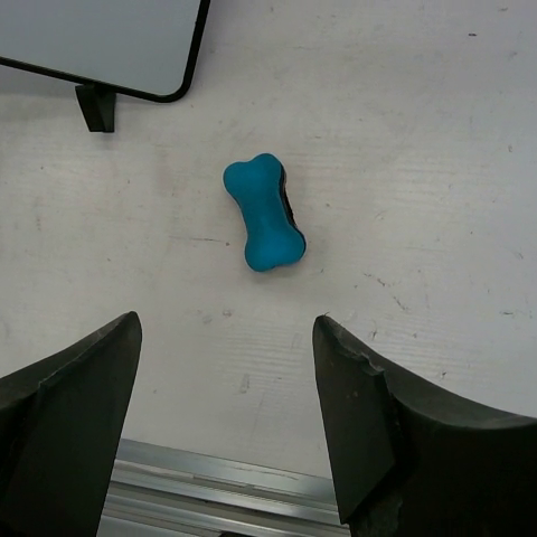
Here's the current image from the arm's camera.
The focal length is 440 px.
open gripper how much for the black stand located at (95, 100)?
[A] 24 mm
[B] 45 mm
A
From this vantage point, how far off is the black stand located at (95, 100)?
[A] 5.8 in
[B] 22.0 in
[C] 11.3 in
C
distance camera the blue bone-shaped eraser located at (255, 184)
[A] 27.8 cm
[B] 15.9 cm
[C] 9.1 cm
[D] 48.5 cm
A
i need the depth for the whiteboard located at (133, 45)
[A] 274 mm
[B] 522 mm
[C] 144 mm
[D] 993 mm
A
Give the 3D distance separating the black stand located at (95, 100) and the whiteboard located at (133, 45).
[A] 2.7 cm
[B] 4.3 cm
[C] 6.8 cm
B
